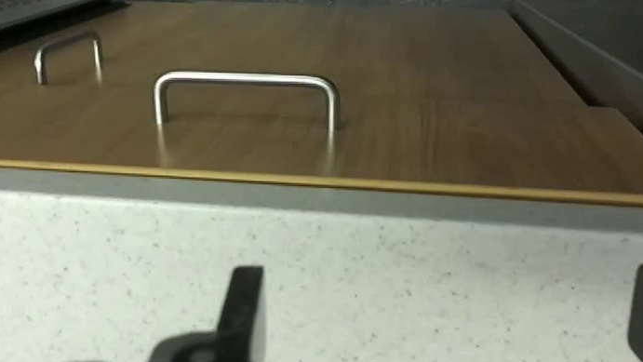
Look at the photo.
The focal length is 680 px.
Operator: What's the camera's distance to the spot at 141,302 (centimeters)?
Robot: approximately 31.3 cm
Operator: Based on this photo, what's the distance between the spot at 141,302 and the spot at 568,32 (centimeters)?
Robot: approximately 46.7 cm
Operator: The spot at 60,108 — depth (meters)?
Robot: approximately 0.426 m
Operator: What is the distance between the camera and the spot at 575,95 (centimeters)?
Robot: approximately 52.3 cm
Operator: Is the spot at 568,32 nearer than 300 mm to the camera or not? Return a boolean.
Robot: false
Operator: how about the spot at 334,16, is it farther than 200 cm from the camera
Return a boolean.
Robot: false
